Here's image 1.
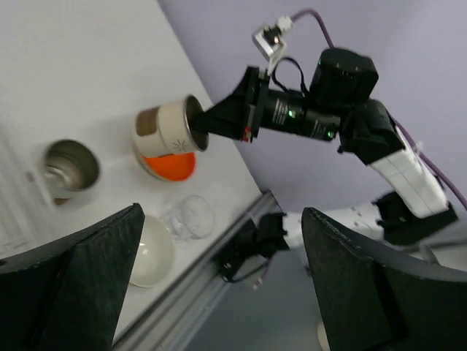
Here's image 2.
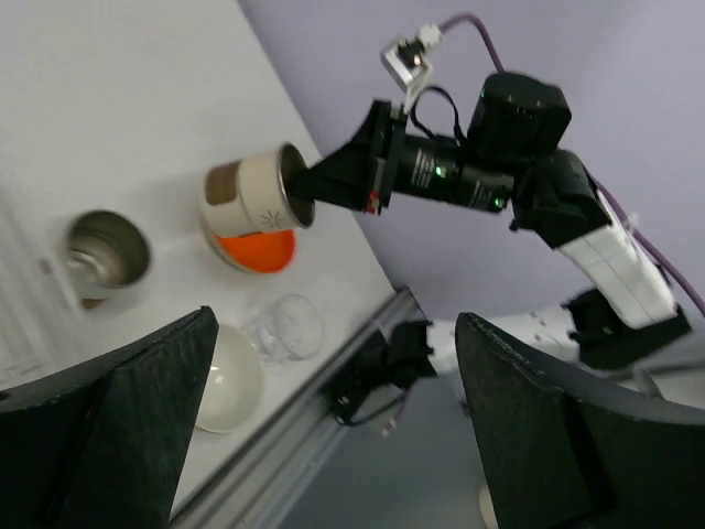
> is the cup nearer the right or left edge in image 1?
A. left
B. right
A.
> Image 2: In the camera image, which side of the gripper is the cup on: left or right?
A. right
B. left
B.
